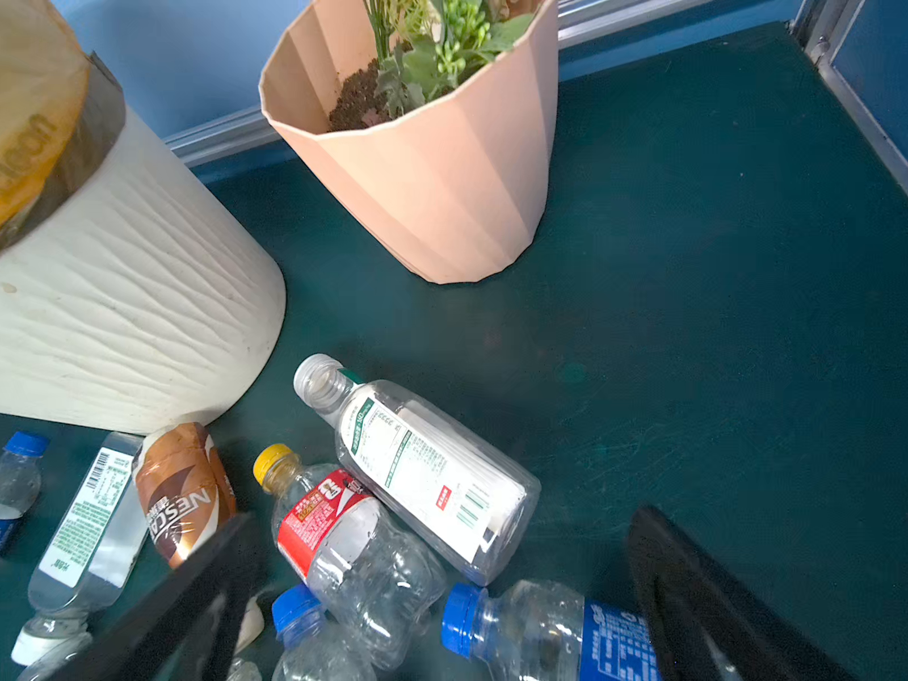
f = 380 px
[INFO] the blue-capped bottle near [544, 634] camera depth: 190 mm
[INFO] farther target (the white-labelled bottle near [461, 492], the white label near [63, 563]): The white label
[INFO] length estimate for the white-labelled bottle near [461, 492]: 202 mm
